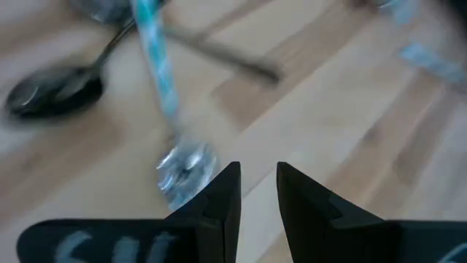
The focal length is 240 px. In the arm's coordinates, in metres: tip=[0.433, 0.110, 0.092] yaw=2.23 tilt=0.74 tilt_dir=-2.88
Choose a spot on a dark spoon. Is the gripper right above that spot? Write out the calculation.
Dark spoon: pixel (55, 84)
Where the gripper would land: (213, 187)
Error right in the picture ≈ -0.121 m
Error up in the picture ≈ 0.068 m
Picture right, in the arm's axes = (cos(yaw), sin(yaw)) = (cos(2.23), sin(2.23)) = (-0.612, 0.790)
Picture up, in the arm's axes = (-sin(yaw), cos(yaw)) = (-0.790, -0.612)
Move = error right × picture right + error up × picture up = -0.121 × (-0.612, 0.790) + 0.068 × (-0.790, -0.612) = (0.020, -0.137) m
Goal = tip + move = (0.433, 0.110) + (0.020, -0.137) = (0.453, -0.027) m
Length of the move = √(0.020² + (-0.137)²) = 0.138 m
Lined up (within 0.02 m)? 0.138 ≥ 0.02, so no
